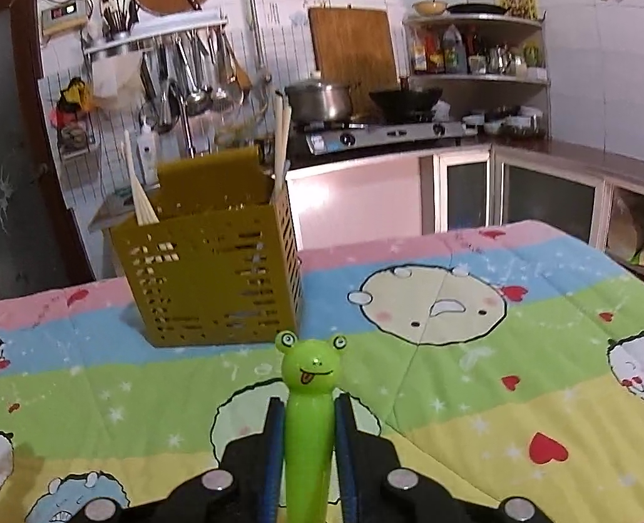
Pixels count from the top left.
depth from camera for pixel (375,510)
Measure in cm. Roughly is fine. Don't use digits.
seven centimetres
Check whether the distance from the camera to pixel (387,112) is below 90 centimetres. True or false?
false
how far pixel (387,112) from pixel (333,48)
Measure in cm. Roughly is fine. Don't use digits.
forty-five centimetres
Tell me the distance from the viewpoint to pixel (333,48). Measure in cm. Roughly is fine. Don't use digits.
one hundred sixty-four centimetres
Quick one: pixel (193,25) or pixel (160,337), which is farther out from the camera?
pixel (193,25)
